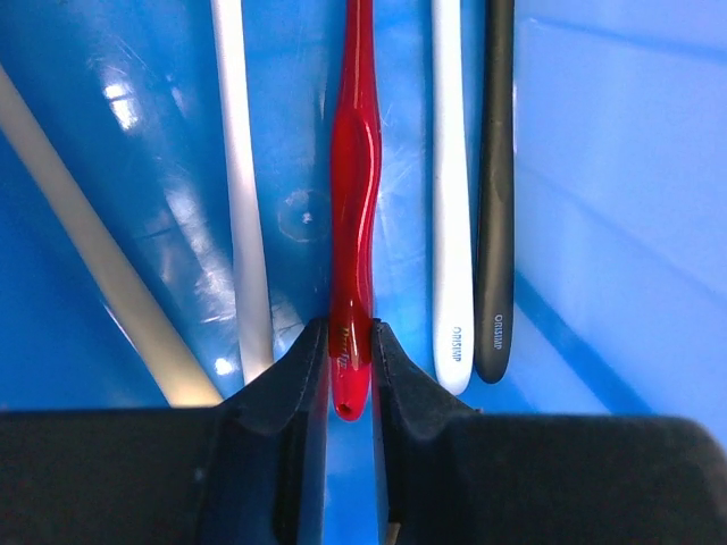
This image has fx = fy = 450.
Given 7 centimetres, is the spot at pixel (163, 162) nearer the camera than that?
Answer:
nope
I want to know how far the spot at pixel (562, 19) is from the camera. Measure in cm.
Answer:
9.5 centimetres
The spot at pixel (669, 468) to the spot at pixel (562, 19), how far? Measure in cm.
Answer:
9.7 centimetres
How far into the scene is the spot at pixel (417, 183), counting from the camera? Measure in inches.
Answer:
5.1 inches
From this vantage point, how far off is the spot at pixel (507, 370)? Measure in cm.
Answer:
17.5 centimetres
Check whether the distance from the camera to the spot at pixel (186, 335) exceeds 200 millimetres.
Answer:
nope
